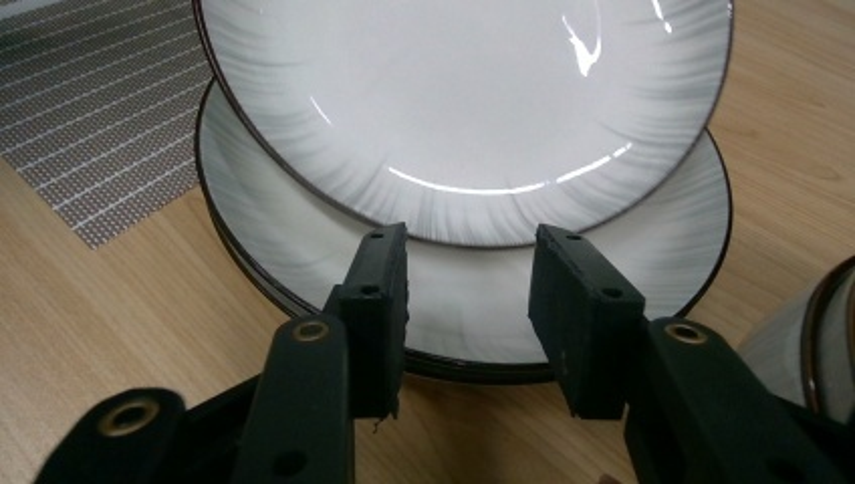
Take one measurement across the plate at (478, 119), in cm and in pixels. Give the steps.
True span ≈ 16.1 cm
Edges: (249, 123), (704, 123)
Span in the image = 704 − 249 = 455 px
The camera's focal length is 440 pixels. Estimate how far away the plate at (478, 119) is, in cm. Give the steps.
Distance = focal length × true span ÷ span in the image = 440 × 16.1 ÷ 455 = 15.6 cm
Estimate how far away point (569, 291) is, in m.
0.080
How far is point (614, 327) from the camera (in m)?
0.071
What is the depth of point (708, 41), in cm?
16.2
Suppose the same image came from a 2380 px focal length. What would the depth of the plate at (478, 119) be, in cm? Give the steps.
Distance = focal length × true span ÷ span in the image = 2380 × 16.1 ÷ 455 = 84.2 cm
